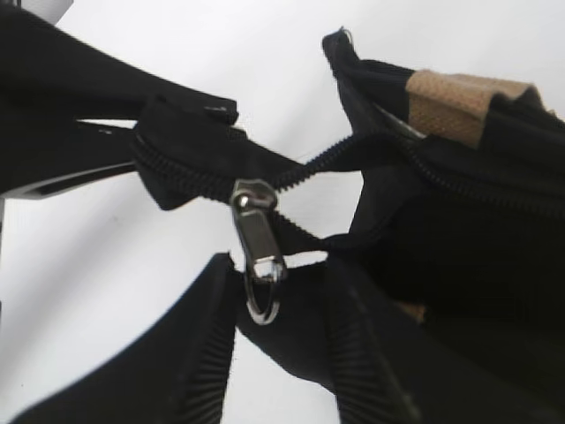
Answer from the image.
Tell me the sideways offset of the bag @ (x=454, y=238) relative to the end effector. Round it.
5 centimeters right

